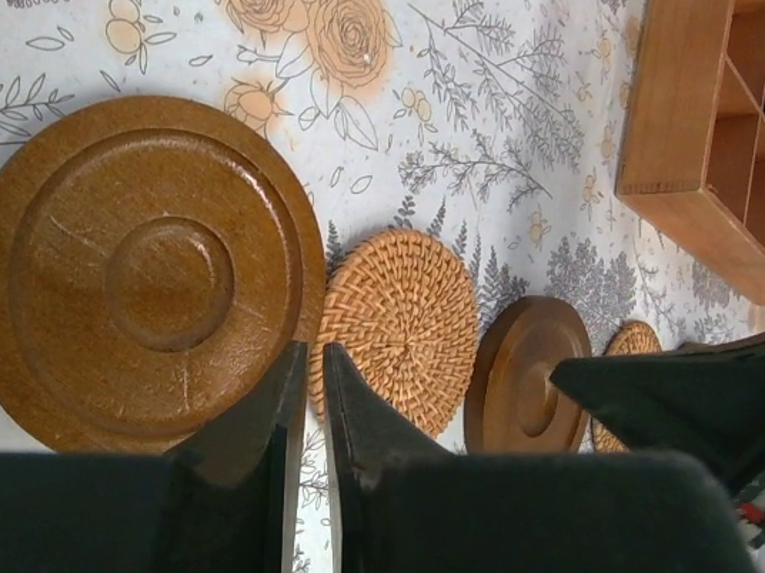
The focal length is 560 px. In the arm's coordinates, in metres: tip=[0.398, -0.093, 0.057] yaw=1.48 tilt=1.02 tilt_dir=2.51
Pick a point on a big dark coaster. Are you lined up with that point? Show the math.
Big dark coaster: at (137, 268)
Where the gripper would land if lowered vertically: (236, 334)
Error right in the image ≈ -0.031 m
Error up in the image ≈ 0.021 m
Image right, in the arm's axes = (cos(yaw), sin(yaw)) = (cos(1.48), sin(1.48)) = (0.091, 0.996)
Image up, in the arm's axes = (-sin(yaw), cos(yaw)) = (-0.996, 0.091)
Move = error right × image right + error up × image up = -0.031 × (0.091, 0.996) + 0.021 × (-0.996, 0.091) = (-0.024, -0.029) m
Target = tip + move = (0.398, -0.093) + (-0.024, -0.029) = (0.374, -0.122) m
Length of the move = √((-0.024)² + (-0.029)²) = 0.038 m
Lined up (within 0.02 m)? 0.038 ≥ 0.02, so no
